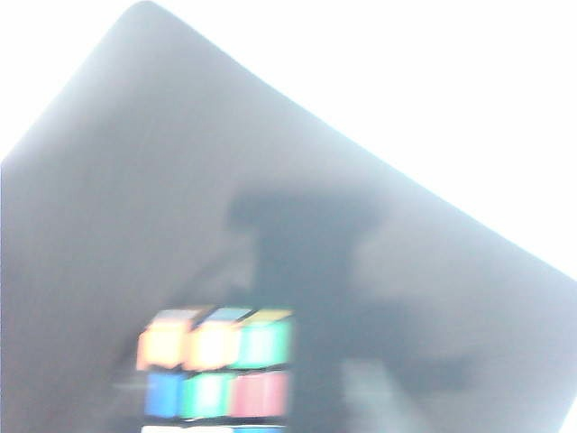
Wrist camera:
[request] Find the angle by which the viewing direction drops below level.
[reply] 83 deg.
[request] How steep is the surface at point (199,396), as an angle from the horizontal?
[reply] 3 deg.
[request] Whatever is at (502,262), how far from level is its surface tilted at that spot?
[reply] 0 deg.
